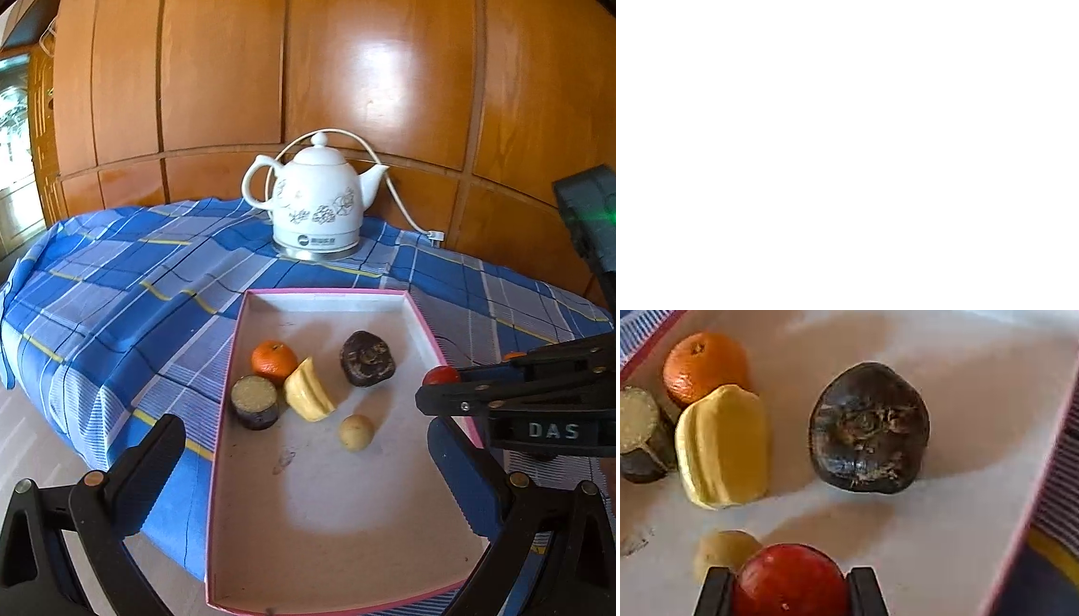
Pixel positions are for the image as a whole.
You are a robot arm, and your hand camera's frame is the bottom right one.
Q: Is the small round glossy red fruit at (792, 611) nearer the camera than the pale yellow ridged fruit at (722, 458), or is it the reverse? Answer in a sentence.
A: The small round glossy red fruit is closer.
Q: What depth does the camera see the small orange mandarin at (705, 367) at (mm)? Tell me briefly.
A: Somewhere near 222 millimeters.
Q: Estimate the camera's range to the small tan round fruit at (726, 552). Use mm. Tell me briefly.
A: 182 millimeters, roughly.
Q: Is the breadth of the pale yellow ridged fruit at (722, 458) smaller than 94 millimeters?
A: yes
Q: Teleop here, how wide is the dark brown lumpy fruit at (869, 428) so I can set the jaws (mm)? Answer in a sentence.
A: I'd say 47 millimeters.
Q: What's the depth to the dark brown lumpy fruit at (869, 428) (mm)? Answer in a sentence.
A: The camera is 191 millimeters from the dark brown lumpy fruit at (869, 428).
